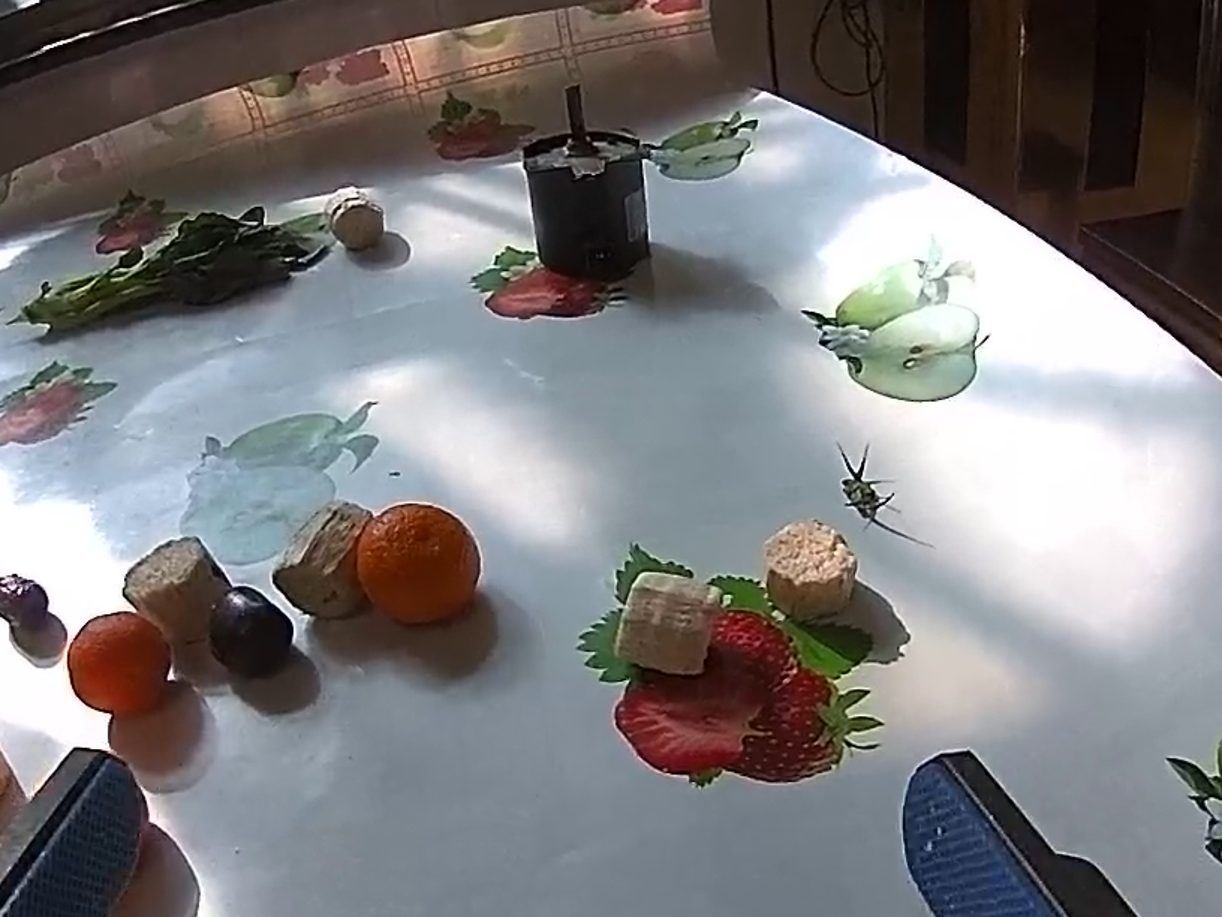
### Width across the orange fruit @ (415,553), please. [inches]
My estimate is 1.4 in.

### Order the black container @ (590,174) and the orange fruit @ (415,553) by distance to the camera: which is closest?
The orange fruit, I think.

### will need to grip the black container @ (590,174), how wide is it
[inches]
Something like 2.1 in.

